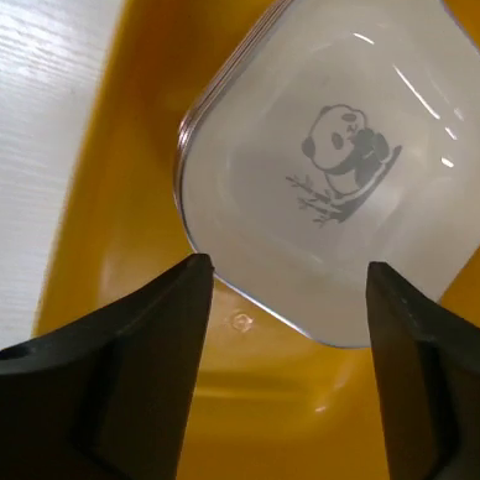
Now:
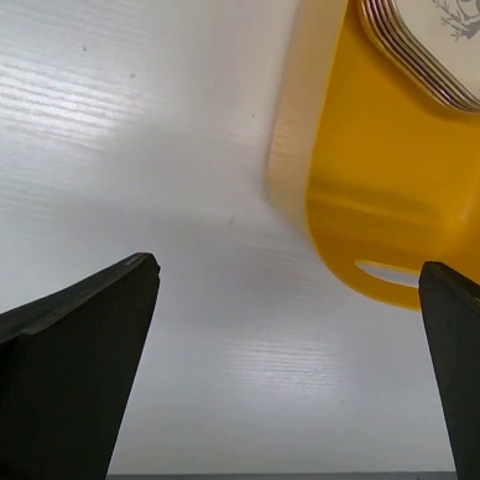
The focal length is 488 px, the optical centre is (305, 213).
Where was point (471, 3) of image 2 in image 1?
[348, 175]
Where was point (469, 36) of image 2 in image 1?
[341, 219]
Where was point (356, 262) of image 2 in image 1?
out of view
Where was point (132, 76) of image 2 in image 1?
out of view
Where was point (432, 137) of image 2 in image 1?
hidden
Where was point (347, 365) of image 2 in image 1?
out of view
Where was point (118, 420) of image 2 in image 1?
on the gripper
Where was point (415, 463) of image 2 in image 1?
out of view
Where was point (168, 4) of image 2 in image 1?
out of view
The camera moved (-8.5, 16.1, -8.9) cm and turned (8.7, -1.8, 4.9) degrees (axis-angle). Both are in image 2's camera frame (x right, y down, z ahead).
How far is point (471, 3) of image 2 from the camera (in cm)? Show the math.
Match in image 1: (348, 175)
Lens distortion: small
With the camera's turn undone = (348, 175) rotated by (-8.7, 1.8, -4.9) degrees = (363, 245)
Shift in y = 245 − 3 = 242 px
Pixels from centre = 245 − 213 = 32 px
Depth = (focal length × move down − pixels from centre × move ahead) ÷ shift = (488 × 16.1 − 32 × (-8.9)) ÷ 242 = (7856.8 − (-284.8)) ÷ 242 = 8141.6 ÷ 242 = 33.6 cm
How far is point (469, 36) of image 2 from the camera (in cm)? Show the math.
Match in image 1: (341, 219)
Lens distortion: small
With the camera's turn undone = (341, 219) rotated by (-8.7, 1.8, -4.9) degrees = (361, 290)
Shift in y = 290 − 36 = 254 px
Pixels from centre = 290 − 213 = 77 px
Depth = (focal length × move down − pixels from centre × move ahead) ÷ shift = (488 × 16.1 − 77 × (-8.9)) ÷ 254 = (7856.8 − (-685.3)) ÷ 254 = 8542.1 ÷ 254 = 33.6 cm
